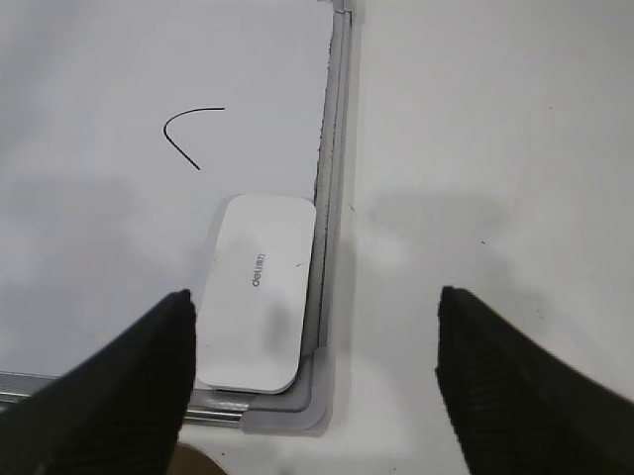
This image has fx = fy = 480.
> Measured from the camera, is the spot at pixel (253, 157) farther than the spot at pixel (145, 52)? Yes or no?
no
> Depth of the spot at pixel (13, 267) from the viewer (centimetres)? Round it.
33
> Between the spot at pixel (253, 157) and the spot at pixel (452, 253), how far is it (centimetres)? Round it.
17
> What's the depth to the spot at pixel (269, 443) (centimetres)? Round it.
28
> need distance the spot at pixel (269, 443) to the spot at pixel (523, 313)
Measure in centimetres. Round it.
18
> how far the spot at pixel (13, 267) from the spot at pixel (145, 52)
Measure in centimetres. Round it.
24
